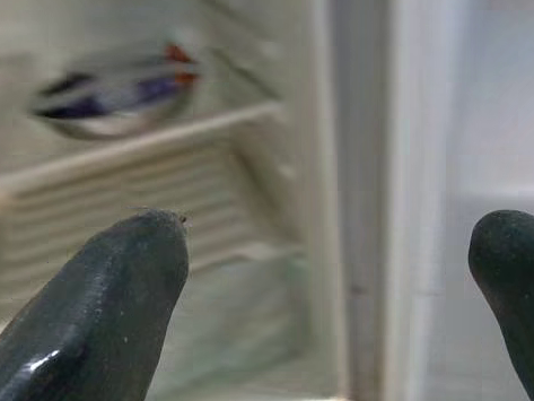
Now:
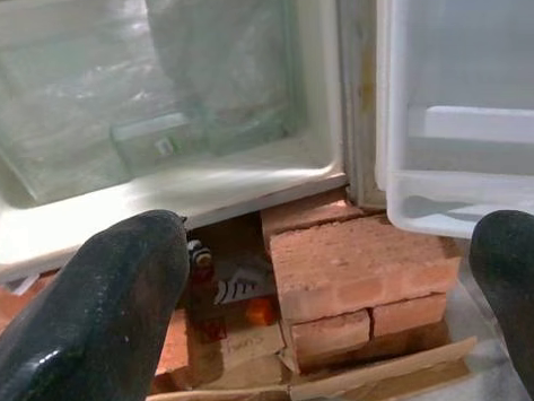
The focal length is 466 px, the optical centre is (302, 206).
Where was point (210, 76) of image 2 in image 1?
[230, 330]
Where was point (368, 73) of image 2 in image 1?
[380, 364]
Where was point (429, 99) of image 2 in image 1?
out of view
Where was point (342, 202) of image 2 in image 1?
out of view
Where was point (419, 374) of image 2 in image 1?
out of view
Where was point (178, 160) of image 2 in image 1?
[199, 393]
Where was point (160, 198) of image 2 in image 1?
out of view
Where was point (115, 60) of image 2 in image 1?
hidden
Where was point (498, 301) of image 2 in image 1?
on the gripper
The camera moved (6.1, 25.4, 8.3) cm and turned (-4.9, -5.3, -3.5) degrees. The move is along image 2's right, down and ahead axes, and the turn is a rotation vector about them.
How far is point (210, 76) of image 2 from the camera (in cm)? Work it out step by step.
Match in image 1: (230, 330)
Lens distortion: small
Without the rotation = (230, 330) rotated by (4.9, 5.3, 3.5) degrees = (269, 284)
Disparity in y = 284 − 76 = 208 px
Pixels from centre = 284 − 206 = 78 px
Depth = (focal length × move down − pixels from centre × move ahead) / disparity = (466 × 25.4 − 78 × 8.3) / 208 = (11836.4 − 647.4) / 208 = 11189 / 208 = 53.8 cm
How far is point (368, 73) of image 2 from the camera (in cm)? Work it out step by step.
Match in image 1: (380, 364)
Lens distortion: small
Without the rotation = (380, 364) rotated by (4.9, 5.3, 3.5) degrees = (414, 329)
Disparity in y = 329 − 73 = 256 px
Pixels from centre = 329 − 206 = 123 px
Depth = (focal length × move down − pixels from centre × move ahead) / disparity = (466 × 25.4 − 123 × 8.3) / 256 = (11836.4 − 1020.9) / 256 = 10815.5 / 256 = 42.2 cm
